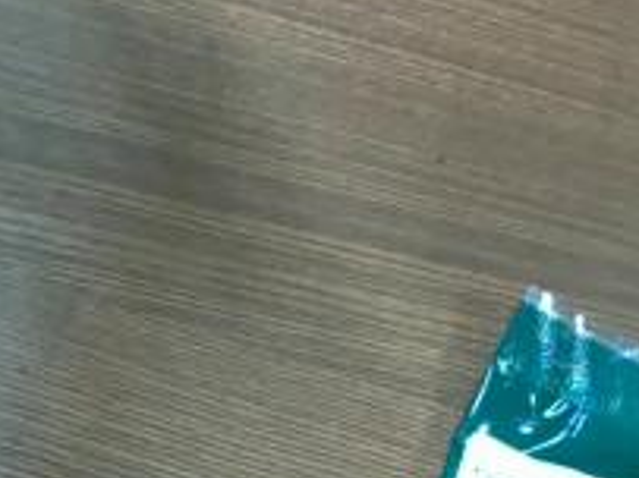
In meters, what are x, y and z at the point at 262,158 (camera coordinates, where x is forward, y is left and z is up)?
(0.320, 0.017, 0.025)

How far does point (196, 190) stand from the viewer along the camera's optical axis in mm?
314

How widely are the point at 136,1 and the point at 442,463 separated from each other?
0.17 m

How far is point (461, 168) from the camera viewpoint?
1.076 ft

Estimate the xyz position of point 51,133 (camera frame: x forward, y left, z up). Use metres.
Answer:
(0.312, 0.081, 0.032)

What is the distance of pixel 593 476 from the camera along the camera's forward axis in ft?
0.96

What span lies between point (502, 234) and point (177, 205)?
10.2 cm

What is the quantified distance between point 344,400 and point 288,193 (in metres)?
0.07

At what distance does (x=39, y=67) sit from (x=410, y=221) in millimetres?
125

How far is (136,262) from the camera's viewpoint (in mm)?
305

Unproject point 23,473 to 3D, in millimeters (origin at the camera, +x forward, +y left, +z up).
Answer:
(284, 81, -65)

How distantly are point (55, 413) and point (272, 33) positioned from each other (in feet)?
0.45

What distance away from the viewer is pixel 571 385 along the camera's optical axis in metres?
0.30

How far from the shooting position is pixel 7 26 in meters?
0.32

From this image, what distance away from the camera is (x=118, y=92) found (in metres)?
0.32

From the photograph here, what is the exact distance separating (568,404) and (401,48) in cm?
12.6

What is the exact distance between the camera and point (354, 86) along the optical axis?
0.33 metres

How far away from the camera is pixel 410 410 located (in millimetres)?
305
